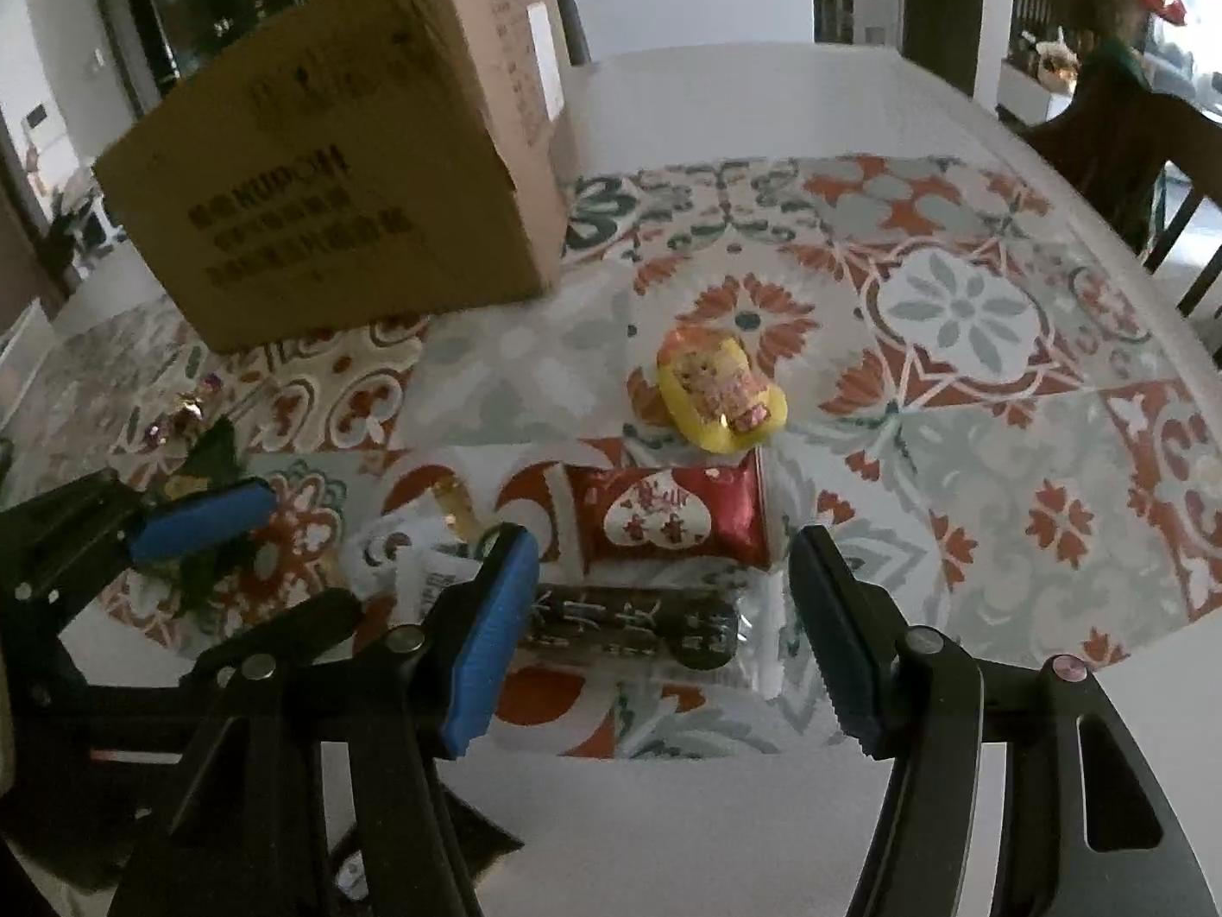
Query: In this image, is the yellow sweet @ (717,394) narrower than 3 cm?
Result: No
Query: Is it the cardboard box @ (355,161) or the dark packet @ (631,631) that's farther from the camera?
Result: The cardboard box
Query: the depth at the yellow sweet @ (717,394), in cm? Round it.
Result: ~16 cm
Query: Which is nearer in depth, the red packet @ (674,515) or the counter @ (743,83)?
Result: The red packet
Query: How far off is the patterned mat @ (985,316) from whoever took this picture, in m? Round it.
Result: ~0.19 m
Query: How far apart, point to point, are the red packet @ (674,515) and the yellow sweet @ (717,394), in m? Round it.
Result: ~0.04 m
